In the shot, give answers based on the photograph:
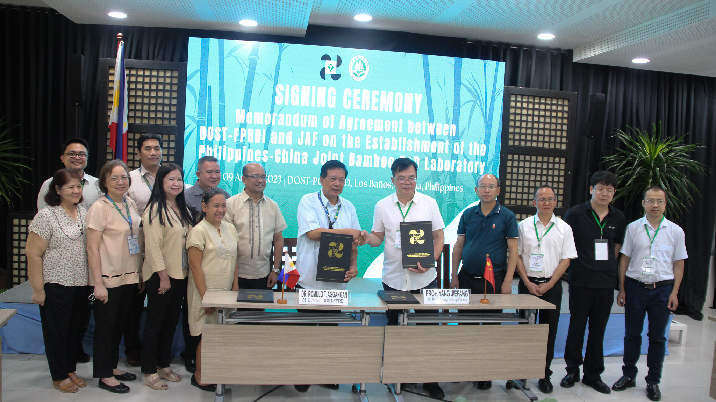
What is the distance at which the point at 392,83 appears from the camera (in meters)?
4.70

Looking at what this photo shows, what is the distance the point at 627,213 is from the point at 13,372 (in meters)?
6.55

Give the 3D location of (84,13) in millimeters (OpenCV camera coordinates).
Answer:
(-2736, -1881, 4344)

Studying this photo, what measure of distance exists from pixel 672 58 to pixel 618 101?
77cm

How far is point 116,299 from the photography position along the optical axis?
2.69 m

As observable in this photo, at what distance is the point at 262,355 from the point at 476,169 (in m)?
3.27

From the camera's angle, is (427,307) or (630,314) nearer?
(427,307)

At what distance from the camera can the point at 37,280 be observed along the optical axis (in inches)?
99.5

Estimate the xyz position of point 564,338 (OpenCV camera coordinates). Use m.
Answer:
(1.74, 1.16, 3.65)

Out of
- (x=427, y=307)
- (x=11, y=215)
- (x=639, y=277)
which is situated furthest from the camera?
(x=11, y=215)

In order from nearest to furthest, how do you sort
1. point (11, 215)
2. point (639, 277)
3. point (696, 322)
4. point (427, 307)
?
point (427, 307)
point (639, 277)
point (11, 215)
point (696, 322)

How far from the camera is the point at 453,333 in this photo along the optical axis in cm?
265

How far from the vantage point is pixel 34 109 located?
15.7 ft

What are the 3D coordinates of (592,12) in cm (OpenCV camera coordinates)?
(225, -181, 416)

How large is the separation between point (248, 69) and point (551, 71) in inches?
145

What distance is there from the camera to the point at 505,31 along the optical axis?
191 inches

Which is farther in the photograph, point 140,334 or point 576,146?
point 576,146

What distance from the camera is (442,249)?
3.07 m

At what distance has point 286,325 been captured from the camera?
2506mm

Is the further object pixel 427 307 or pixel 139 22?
pixel 139 22

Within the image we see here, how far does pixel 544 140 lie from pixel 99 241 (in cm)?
457

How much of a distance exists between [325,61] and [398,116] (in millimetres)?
966

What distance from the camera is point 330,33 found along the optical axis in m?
5.00
